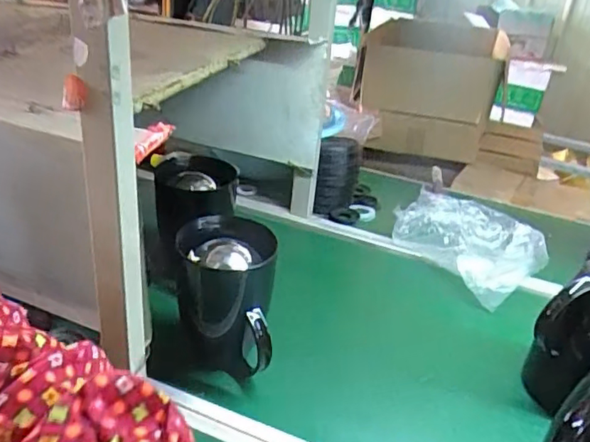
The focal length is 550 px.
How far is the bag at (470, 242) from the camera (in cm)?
104.4
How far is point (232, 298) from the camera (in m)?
0.665
